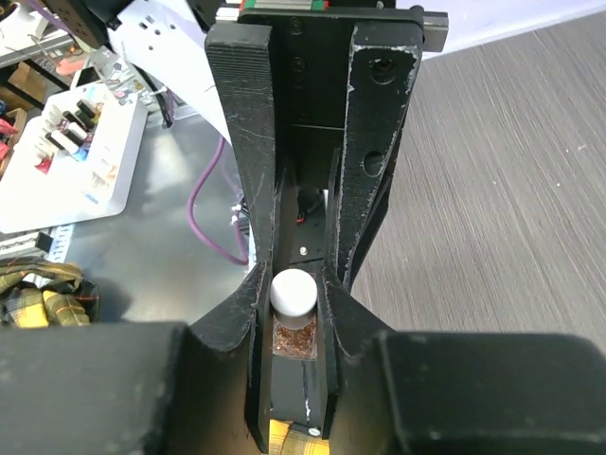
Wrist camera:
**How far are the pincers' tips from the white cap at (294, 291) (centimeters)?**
3.3

